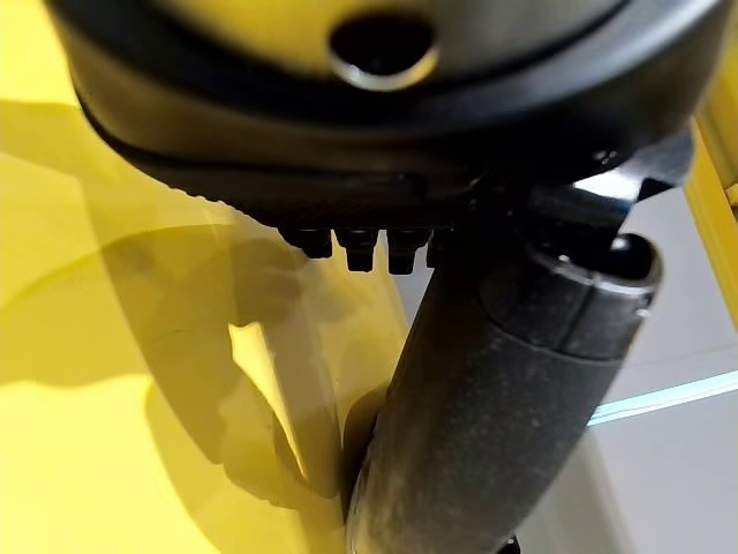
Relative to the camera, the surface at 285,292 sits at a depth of 6.4 inches.
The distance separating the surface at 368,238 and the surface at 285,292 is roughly 2.5 inches.
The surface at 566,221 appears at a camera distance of 2.4 inches.
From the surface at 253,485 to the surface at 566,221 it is 5.5 inches.
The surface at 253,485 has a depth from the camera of 5.3 inches.
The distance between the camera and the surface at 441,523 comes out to 3.4 inches.
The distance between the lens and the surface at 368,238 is 4.8 inches.
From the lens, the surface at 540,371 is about 2.6 inches away.
